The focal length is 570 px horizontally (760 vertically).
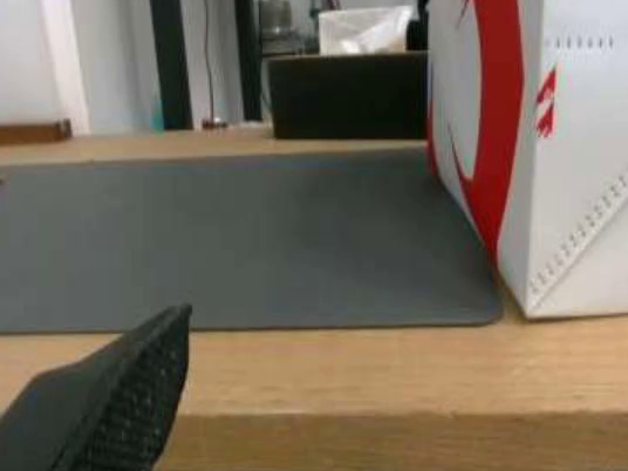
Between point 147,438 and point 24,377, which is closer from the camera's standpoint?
point 147,438

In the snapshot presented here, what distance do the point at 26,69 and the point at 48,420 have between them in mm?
918

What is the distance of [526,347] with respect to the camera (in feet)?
0.808

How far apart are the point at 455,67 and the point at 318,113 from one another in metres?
0.418

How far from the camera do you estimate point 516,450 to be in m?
0.207

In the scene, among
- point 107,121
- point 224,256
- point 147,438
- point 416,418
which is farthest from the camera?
point 107,121

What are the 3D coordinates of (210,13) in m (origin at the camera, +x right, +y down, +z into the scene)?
(-0.212, -0.349, 1.268)

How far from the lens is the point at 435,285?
31.1cm

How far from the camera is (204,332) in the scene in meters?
0.291

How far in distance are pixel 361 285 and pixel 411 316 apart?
1.85 inches

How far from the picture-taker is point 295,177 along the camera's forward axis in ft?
1.861

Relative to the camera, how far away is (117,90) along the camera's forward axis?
1.033m

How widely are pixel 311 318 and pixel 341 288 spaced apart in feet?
0.114

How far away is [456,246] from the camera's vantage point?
0.359m

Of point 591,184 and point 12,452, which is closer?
point 12,452

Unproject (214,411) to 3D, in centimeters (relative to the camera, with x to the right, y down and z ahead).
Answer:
(-3.8, 5.3, 22.8)

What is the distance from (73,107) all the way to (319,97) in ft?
1.390

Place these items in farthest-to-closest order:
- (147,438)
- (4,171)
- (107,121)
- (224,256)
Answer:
(107,121) → (4,171) → (224,256) → (147,438)

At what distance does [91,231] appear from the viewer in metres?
0.454

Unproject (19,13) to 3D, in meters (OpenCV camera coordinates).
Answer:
(-0.413, -0.234, 0.878)

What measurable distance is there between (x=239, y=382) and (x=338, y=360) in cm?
4.3

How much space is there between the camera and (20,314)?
32.6 centimetres

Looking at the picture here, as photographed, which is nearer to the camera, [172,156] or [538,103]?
[538,103]
